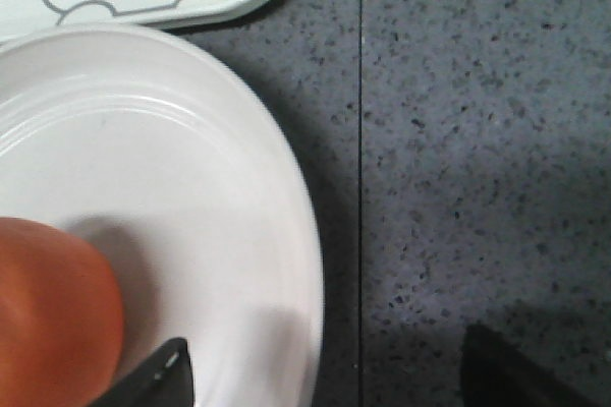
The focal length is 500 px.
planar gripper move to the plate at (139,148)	2.8 inches left and 1.4 inches up
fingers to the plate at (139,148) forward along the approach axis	3.4 inches
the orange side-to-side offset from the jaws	2.8 inches left
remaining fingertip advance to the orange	0.8 inches
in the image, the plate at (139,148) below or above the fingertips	above
